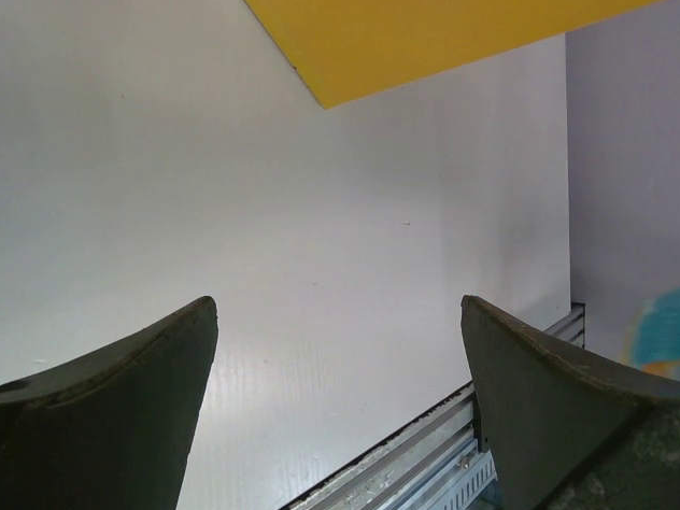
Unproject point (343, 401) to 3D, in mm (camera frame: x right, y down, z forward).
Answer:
(3, 110, 312)

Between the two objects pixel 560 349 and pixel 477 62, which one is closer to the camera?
pixel 560 349

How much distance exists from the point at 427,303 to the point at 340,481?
168 millimetres

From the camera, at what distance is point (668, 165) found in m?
0.626

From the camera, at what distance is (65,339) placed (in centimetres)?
18.5

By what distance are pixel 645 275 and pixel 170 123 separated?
2.427ft

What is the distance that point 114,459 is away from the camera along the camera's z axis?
84 millimetres

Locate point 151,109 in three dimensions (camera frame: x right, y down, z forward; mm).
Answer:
(-95, -73, 210)

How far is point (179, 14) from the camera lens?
219 millimetres

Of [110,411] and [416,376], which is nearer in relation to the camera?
[110,411]

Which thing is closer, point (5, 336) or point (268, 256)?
point (5, 336)

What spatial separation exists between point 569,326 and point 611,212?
202 mm

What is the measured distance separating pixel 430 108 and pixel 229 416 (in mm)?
312

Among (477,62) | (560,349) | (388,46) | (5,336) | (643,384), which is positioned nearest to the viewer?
(643,384)

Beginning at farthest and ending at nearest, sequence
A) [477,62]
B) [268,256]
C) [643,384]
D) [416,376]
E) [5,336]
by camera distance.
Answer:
[477,62] → [416,376] → [268,256] → [5,336] → [643,384]

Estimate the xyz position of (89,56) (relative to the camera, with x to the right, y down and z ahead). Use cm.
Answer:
(-11.4, -9.1, 19.1)

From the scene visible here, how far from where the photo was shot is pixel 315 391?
11.50 inches

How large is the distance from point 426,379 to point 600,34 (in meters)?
0.642

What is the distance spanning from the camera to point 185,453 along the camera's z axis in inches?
4.74

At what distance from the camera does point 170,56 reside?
0.217 meters

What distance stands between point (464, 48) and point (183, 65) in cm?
14.7

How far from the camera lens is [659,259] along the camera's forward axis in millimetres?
649

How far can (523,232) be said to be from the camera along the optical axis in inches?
21.54
